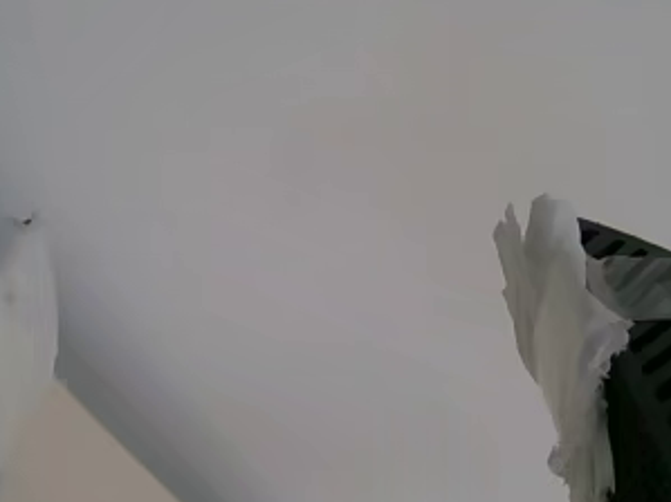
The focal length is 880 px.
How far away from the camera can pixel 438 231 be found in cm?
51.5

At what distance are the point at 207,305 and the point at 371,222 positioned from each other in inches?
5.10

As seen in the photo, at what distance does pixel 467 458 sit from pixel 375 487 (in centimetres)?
8.3

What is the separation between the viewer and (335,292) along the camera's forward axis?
1.823ft

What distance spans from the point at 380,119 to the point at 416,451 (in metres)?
0.295

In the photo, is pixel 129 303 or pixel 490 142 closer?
pixel 490 142

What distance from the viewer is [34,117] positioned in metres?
0.478

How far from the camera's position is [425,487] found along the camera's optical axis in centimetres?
68.9

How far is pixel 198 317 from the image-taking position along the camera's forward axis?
0.580m

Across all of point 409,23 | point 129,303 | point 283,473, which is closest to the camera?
point 409,23

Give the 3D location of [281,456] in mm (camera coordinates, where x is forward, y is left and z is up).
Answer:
(677, 41, -157)

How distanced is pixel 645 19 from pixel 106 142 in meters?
0.290

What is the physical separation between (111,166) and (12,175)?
5.9 centimetres

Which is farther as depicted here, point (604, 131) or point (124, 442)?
point (124, 442)

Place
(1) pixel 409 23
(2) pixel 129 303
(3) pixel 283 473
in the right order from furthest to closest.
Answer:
(3) pixel 283 473 > (2) pixel 129 303 > (1) pixel 409 23

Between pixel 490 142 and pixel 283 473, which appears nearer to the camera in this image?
pixel 490 142

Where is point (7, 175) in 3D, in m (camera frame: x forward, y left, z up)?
(0.507, 0.189, 0.044)

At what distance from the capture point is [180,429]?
2.170 feet

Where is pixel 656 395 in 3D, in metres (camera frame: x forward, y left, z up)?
(0.091, -0.034, -0.015)

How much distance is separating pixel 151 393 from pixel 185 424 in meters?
0.041

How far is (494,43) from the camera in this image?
0.428 meters

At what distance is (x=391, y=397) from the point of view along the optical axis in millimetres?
620

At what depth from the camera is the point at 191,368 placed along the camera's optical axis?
24.24 inches
